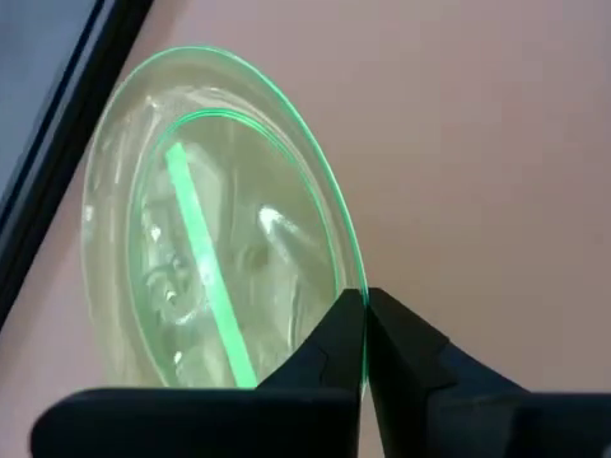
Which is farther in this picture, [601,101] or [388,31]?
[388,31]

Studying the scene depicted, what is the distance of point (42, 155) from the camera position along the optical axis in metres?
0.235

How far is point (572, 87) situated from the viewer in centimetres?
14.0

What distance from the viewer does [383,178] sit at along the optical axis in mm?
165

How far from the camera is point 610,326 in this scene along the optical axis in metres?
0.128

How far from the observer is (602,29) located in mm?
137

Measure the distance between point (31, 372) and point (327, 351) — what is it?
23.8 cm

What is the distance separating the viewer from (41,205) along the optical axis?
24.2 centimetres

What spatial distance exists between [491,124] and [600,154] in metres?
0.037

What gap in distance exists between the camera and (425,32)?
0.164 metres

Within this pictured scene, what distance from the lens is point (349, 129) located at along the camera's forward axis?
0.567 feet

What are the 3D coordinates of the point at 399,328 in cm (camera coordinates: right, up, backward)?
(1.8, -1.9, -7.9)

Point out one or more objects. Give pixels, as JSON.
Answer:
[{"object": "translucent green plate", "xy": [210, 229]}]

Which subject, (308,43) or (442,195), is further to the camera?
(308,43)

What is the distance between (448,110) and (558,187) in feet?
0.160

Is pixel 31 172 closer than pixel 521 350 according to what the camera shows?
No

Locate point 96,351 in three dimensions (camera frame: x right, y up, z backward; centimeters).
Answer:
(-11.0, -6.5, -21.9)

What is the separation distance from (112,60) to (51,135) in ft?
0.176
